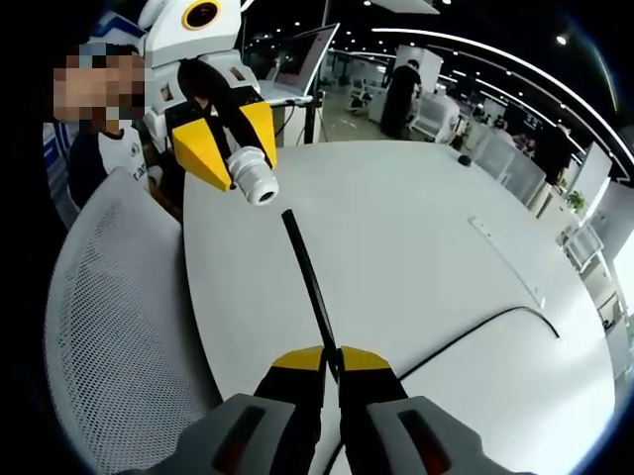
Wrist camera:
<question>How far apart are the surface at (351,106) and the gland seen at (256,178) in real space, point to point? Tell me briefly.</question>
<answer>431.5 centimeters</answer>
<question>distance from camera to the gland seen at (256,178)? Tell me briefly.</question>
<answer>The gland seen at (256,178) sits about 9.6 centimeters away.</answer>
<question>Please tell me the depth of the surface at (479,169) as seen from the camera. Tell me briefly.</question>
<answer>It's 76.1 centimeters away.</answer>
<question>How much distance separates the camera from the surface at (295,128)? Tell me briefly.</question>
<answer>Around 168.6 centimeters.</answer>
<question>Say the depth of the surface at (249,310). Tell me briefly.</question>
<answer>It's roughly 23.1 centimeters from the lens.</answer>
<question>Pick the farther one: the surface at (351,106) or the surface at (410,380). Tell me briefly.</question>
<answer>The surface at (351,106) is farther.</answer>
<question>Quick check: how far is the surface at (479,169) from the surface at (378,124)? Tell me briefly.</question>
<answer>303.4 centimeters or so.</answer>
